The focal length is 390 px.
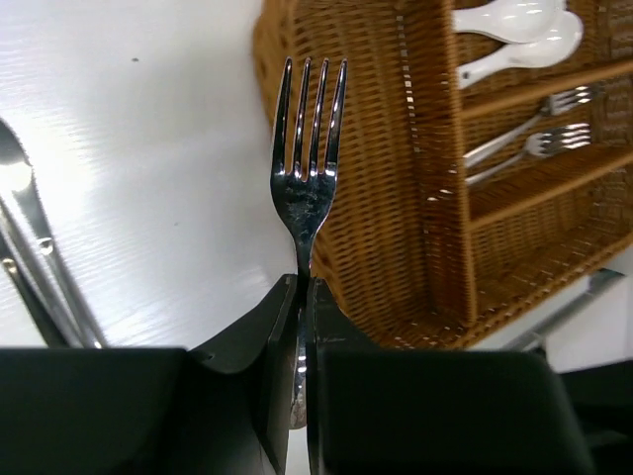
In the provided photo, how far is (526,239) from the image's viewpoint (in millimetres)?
418

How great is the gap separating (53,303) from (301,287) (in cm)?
17.6

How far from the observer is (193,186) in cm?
25.2

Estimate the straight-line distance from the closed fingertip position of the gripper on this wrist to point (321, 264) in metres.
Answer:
0.096

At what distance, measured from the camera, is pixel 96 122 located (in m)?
0.219

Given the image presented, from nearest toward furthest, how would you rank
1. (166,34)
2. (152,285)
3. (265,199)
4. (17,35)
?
(17,35) < (166,34) < (152,285) < (265,199)

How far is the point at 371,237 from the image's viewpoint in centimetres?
32.0

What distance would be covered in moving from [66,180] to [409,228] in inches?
10.01

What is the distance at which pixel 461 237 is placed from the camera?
297 millimetres

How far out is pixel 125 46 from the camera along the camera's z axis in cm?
21.7

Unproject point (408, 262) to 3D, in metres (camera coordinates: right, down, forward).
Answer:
(0.083, 0.019, 0.348)

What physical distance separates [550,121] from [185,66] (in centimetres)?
35.5

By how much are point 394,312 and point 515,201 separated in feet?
0.458

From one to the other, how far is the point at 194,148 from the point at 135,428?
0.779 ft

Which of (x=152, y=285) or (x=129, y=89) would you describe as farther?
(x=152, y=285)

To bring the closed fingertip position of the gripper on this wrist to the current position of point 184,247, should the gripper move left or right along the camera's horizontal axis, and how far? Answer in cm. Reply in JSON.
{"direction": "left", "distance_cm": 8.2}

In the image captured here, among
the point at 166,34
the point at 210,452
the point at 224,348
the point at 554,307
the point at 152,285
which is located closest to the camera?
the point at 210,452

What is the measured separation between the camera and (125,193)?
0.234 m

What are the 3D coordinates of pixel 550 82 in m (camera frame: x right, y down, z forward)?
(0.194, -0.131, 0.319)

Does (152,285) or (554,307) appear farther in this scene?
(554,307)

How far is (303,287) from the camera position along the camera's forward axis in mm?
138

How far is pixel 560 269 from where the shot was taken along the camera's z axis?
38.7 cm

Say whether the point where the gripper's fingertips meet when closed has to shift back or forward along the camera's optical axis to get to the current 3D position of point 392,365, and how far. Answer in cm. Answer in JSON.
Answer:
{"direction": "back", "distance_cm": 11.6}

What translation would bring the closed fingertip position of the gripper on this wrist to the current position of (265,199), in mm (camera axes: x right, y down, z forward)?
(-30, -46, 128)

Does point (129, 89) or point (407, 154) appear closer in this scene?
point (129, 89)

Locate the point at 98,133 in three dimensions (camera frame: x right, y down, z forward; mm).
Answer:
(-125, -62, 221)
